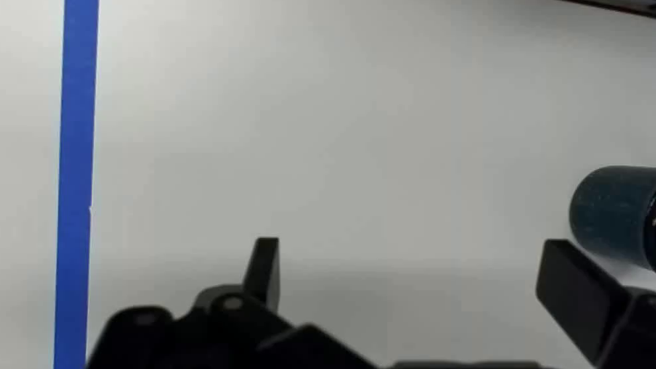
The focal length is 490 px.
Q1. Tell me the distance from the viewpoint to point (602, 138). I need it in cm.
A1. 51

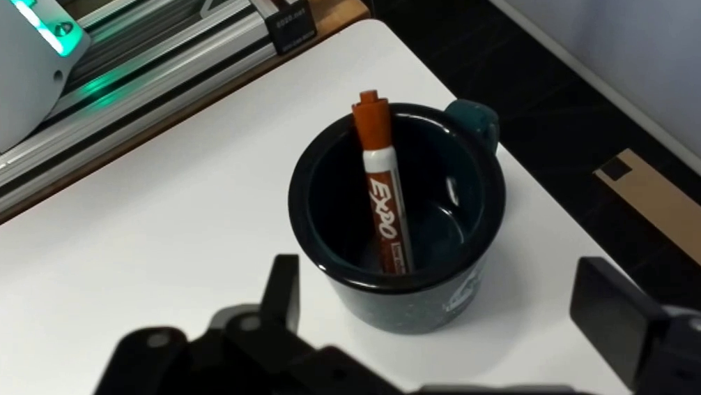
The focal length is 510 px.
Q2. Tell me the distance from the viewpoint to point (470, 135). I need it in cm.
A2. 26

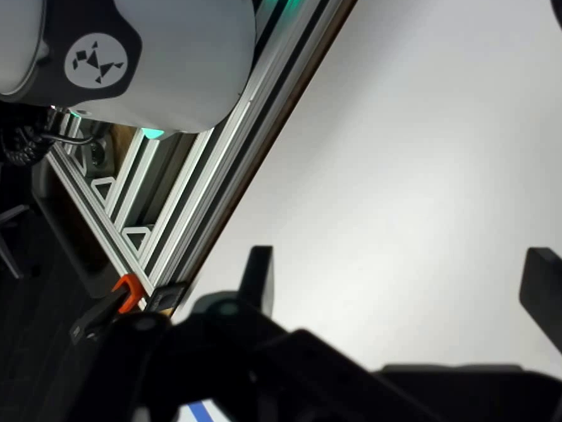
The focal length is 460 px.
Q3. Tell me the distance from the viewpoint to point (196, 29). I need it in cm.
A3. 31

